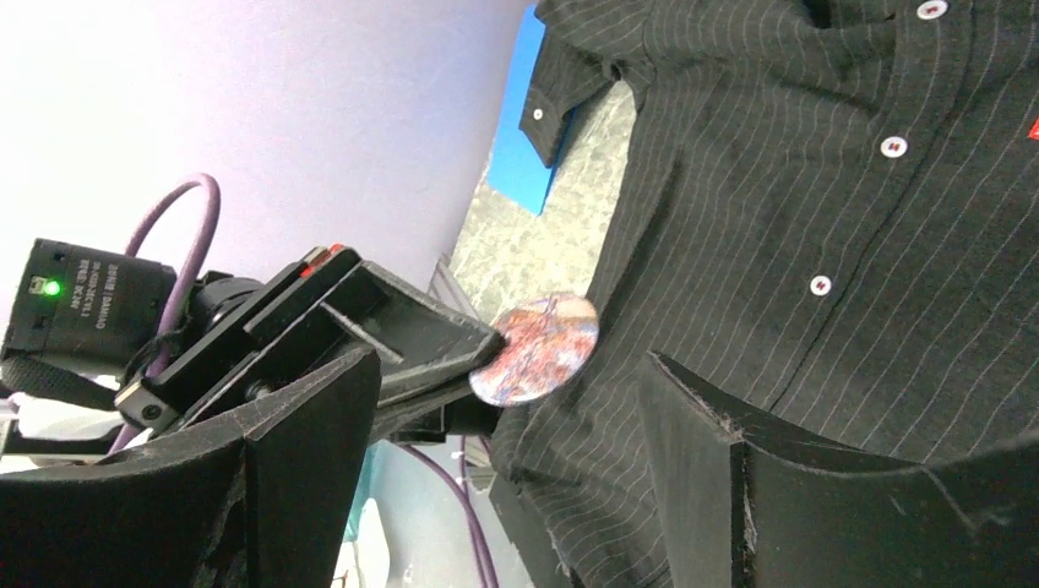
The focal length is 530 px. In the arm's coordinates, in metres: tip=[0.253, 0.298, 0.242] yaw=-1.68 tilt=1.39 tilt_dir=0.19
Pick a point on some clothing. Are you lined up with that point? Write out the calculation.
Clothing: pixel (820, 250)
Spot straight below the gripper: (541, 363)
Error right in the picture ≈ -0.023 m (as if seen from straight overhead; perspective puts the point's pixel right of the landing spot)
Error up in the picture ≈ 0.096 m
Picture right, in the arm's axes = (cos(yaw), sin(yaw)) = (cos(-1.68), sin(-1.68)) = (-0.109, -0.994)
Picture up, in the arm's axes = (-sin(yaw), cos(yaw)) = (0.994, -0.109)
Move = error right × picture right + error up × picture up = -0.023 × (-0.109, -0.994) + 0.096 × (0.994, -0.109) = (0.098, 0.012) m
Goal = tip + move = (0.253, 0.298) + (0.098, 0.012) = (0.351, 0.310) m
Length of the move = √(0.098² + 0.012²) = 0.099 m
Lined up (within 0.02 m)? 0.099 ≥ 0.02, so no
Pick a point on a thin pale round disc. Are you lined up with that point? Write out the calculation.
Thin pale round disc: pixel (550, 330)
Spot straight below the gripper: (541, 363)
Error right in the picture ≈ -0.003 m
Error up in the picture ≈ 0.012 m
Picture right, in the arm's axes = (cos(yaw), sin(yaw)) = (cos(-1.68), sin(-1.68)) = (-0.109, -0.994)
Picture up, in the arm's axes = (-sin(yaw), cos(yaw)) = (0.994, -0.109)
Move = error right × picture right + error up × picture up = -0.003 × (-0.109, -0.994) + 0.012 × (0.994, -0.109) = (0.012, 0.002) m
Goal = tip + move = (0.253, 0.298) + (0.012, 0.002) = (0.265, 0.300) m
Length of the move = √(0.012² + 0.002²) = 0.012 m
Lined up (within 0.02 m)? 0.012 < 0.02, so yes
